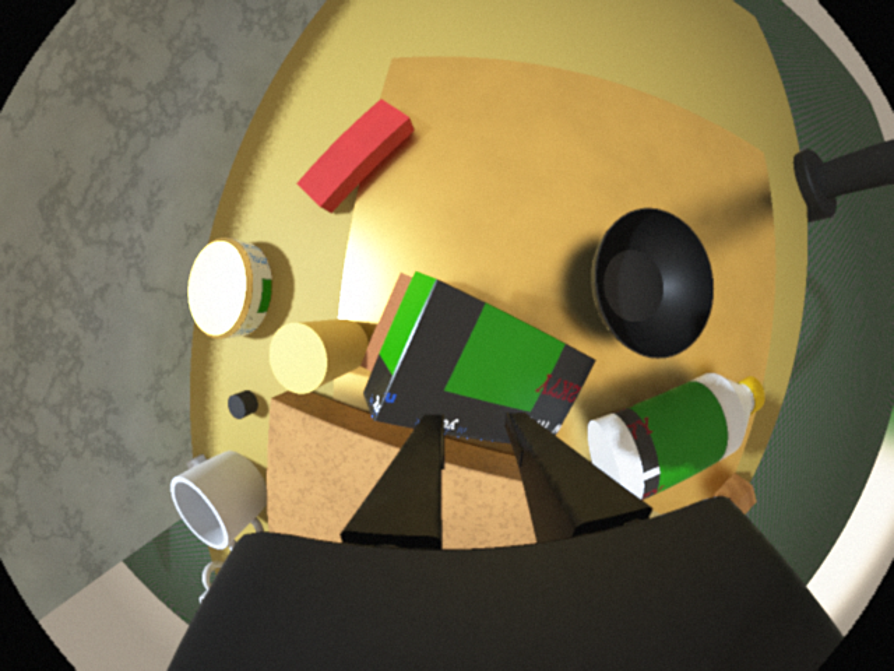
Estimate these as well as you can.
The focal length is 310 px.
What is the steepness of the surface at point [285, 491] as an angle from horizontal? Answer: roughly 0°
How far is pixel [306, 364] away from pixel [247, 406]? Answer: roughly 12.7 centimeters
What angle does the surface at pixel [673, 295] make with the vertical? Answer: roughly 42°
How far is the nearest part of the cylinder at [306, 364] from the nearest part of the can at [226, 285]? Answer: roughly 5.7 centimeters
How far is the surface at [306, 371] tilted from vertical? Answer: roughly 90°
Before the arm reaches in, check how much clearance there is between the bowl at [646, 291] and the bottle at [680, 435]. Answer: roughly 3.0 centimeters
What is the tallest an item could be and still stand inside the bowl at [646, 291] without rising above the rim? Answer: roughly 3.7 centimeters
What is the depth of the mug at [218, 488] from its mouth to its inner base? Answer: roughly 6.8 centimeters
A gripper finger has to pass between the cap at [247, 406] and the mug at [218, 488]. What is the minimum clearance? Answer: roughly 5.3 centimeters
